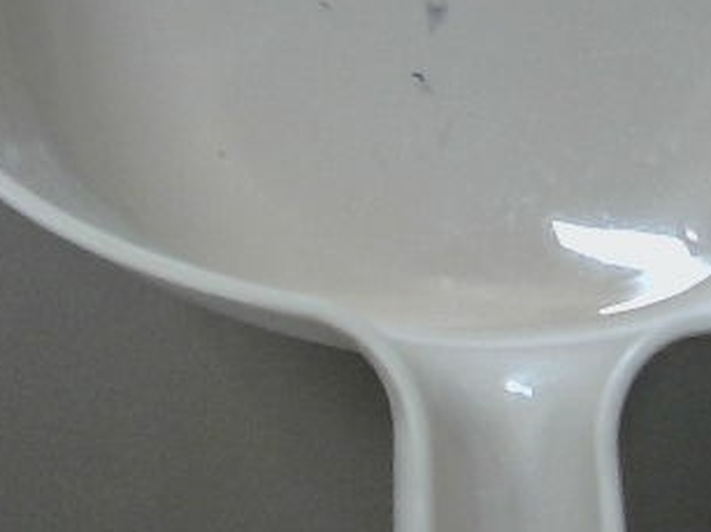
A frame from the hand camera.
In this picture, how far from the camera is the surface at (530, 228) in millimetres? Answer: about 258 mm
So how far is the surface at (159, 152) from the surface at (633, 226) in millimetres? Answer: about 115 mm
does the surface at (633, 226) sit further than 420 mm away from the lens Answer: no
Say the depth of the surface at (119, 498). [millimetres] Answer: about 271 mm
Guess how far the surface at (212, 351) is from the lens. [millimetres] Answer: about 276 mm
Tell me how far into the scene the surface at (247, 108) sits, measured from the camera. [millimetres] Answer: about 260 mm
